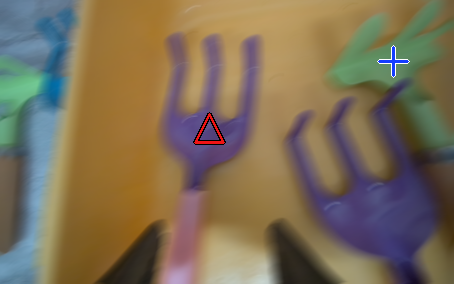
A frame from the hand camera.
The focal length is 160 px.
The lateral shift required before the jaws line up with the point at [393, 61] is 5 inches right.
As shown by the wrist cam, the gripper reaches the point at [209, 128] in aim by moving up.
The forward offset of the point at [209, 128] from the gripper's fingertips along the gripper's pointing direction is 2 inches.
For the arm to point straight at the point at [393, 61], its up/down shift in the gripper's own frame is 3 inches up.
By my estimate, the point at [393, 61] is 4 inches from the camera.
